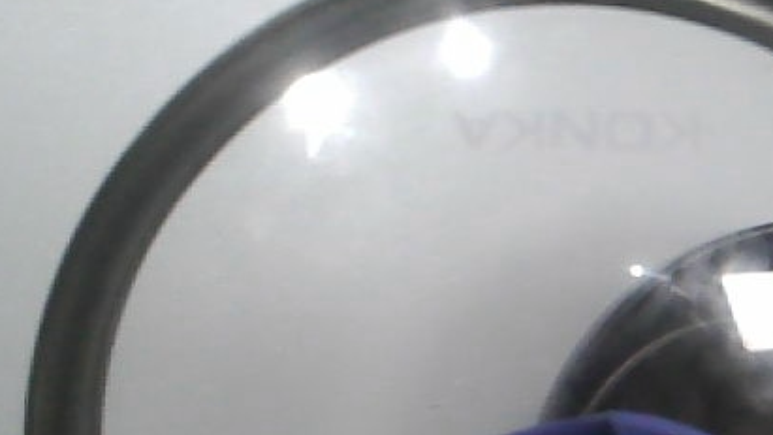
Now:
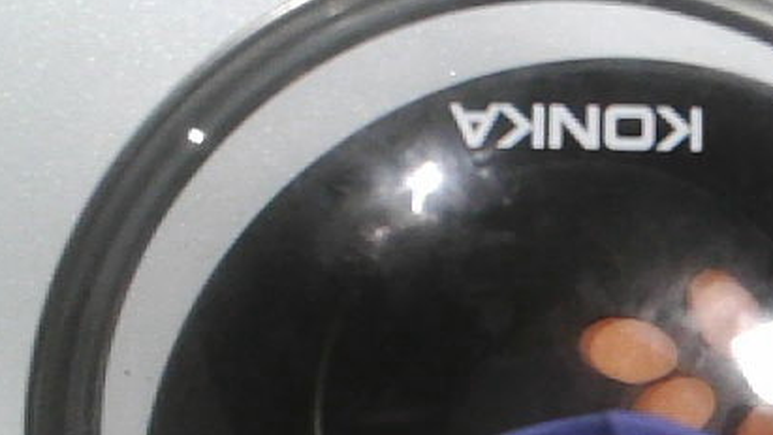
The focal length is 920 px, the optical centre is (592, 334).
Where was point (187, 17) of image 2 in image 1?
[531, 198]
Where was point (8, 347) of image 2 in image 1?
[343, 393]
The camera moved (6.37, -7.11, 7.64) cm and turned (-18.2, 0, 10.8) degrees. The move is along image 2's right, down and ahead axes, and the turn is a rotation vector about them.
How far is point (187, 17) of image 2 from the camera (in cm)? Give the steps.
Match in image 1: (531, 198)
Lens distortion: small
With the camera's turn undone = (531, 198) rotated by (18.2, 0, -10.8) degrees = (468, -109)
Disparity in x = 468 - 187 = 281 px
Pixels from centre = 468 - 592 = -124 px
Depth = (focal length * move right - pixels from centre * move ahead) / disparity = (920 * 6.37 - (-124) * 7.64) / 281 = (5860.4 - (-947.36)) / 281 = 6807.76 / 281 = 24.2 cm
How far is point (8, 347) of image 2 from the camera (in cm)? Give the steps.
Match in image 1: (343, 393)
Lens distortion: small
With the camera's turn undone = (343, 393) rotated by (18.2, 0, -10.8) degrees = (325, 145)
Disparity in x = 325 - 8 = 317 px
Pixels from centre = 325 - 592 = -267 px
Depth = (focal length * move right - pixels from centre * move ahead) / disparity = (920 * 6.37 - (-267) * 7.64) / 317 = (5860.4 - (-2039.88)) / 317 = 7900.28 / 317 = 24.9 cm
